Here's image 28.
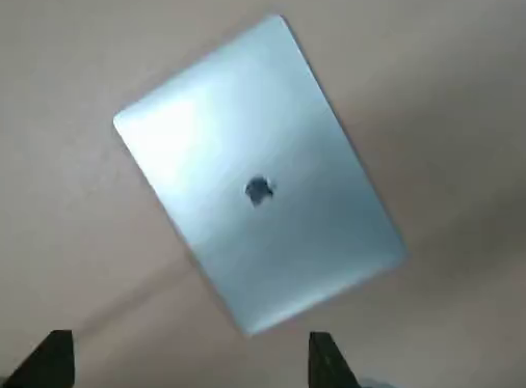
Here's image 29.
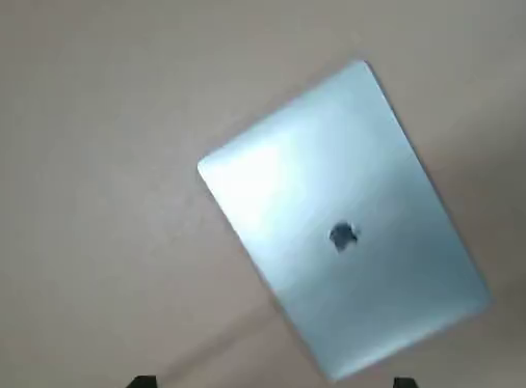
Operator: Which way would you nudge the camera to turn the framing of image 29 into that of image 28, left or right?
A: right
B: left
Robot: A
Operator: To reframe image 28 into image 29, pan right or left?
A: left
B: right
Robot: A
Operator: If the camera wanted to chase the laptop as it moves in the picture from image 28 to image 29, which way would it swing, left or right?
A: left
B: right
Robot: B
